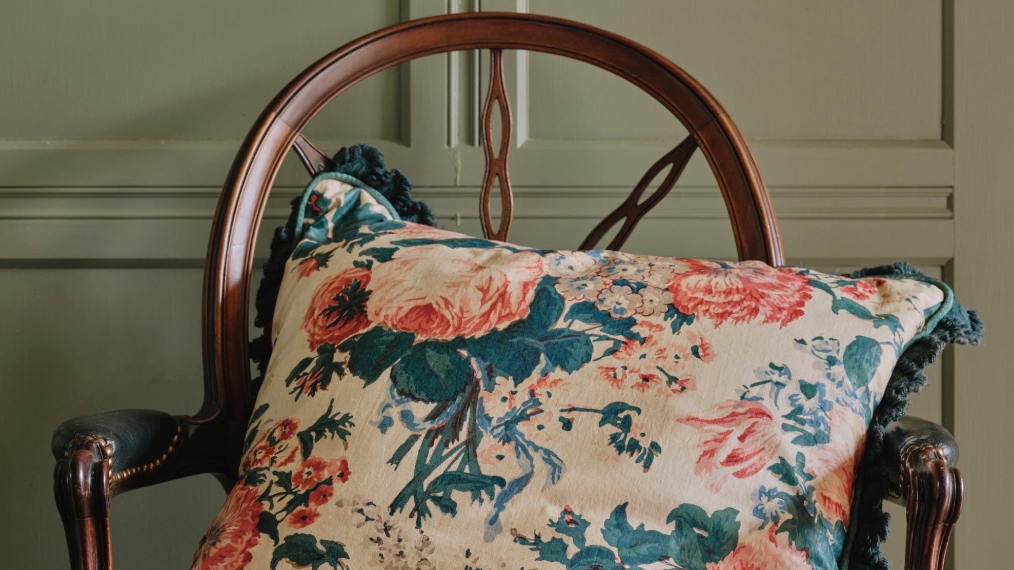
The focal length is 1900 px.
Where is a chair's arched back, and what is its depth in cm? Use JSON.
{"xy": [418, 44], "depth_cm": 146.0}
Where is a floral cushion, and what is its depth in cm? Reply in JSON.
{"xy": [542, 513], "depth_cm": 115.3}
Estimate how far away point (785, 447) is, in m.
1.166
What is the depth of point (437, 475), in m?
1.165
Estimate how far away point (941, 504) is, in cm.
110.2
